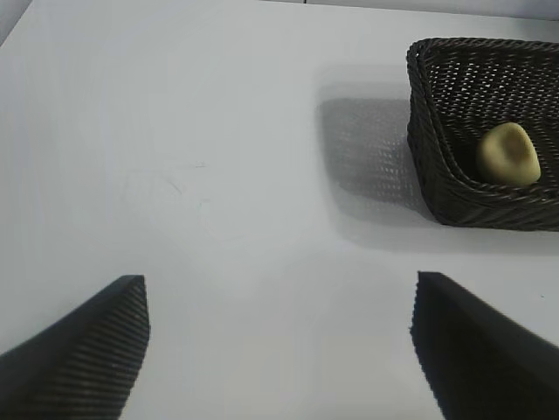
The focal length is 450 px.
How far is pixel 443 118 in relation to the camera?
516mm

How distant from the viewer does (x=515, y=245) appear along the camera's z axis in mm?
431

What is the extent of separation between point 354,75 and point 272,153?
0.173 meters

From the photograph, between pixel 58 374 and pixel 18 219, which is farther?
pixel 18 219

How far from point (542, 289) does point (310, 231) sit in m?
0.212

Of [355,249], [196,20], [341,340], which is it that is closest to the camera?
[341,340]

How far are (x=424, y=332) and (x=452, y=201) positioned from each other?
0.293m

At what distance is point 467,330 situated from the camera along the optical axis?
3.77 inches

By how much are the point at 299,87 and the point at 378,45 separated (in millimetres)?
147

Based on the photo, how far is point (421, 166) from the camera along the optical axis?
0.450 metres

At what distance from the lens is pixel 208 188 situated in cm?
44.3

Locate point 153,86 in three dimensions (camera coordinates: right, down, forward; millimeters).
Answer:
(-154, -131, 529)

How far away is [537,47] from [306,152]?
0.259 metres

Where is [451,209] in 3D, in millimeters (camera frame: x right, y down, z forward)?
(149, 10, 407)

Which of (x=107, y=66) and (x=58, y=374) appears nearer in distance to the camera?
(x=58, y=374)

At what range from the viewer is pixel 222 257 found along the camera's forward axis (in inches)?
15.61

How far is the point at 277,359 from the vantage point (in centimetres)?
34.7

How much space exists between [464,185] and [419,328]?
0.259 m

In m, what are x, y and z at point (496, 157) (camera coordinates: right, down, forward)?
(0.211, -0.041, 0.452)

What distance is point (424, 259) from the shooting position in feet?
1.354

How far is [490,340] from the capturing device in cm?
8.7

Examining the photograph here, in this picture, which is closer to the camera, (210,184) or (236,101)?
(210,184)

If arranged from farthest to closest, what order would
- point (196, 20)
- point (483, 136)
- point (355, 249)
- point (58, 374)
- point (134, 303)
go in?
point (196, 20) > point (483, 136) > point (355, 249) > point (134, 303) > point (58, 374)
